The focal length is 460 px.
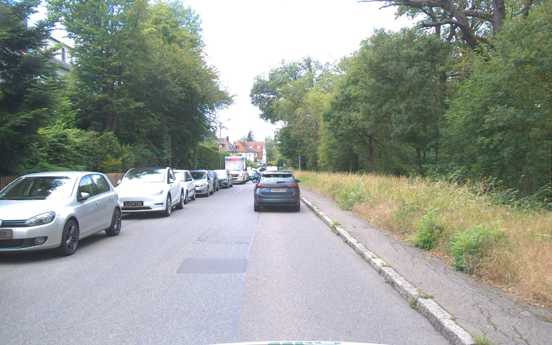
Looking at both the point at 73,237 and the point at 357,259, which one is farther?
the point at 73,237

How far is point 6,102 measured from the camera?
40.2ft

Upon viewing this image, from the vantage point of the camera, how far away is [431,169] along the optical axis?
20053mm

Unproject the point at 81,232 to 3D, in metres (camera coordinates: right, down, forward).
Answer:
(-3.82, 1.16, 8.93)

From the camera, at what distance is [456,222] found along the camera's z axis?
27.2 feet

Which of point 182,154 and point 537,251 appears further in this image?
point 182,154

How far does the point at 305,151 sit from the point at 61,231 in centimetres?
6010

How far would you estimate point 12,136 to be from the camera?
1171cm

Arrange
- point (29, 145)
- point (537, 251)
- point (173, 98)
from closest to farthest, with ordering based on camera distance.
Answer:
1. point (537, 251)
2. point (29, 145)
3. point (173, 98)

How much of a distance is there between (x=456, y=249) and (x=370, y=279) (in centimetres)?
174

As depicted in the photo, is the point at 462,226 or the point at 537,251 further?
the point at 462,226

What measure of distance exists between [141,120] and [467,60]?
672 inches

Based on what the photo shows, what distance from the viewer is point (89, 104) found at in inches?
929

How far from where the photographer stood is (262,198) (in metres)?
16.2

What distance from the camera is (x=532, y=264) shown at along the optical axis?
5664 millimetres

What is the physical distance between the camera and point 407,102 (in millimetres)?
21553

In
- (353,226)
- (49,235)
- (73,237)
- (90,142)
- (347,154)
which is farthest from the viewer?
(347,154)

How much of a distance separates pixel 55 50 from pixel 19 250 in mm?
7562

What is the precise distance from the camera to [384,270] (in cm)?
692

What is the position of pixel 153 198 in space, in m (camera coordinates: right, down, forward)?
(-4.05, 0.86, 14.81)

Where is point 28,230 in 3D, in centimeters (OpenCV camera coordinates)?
(-415, 95, 763)

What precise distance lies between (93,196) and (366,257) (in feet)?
18.4

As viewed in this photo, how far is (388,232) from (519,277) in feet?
16.2
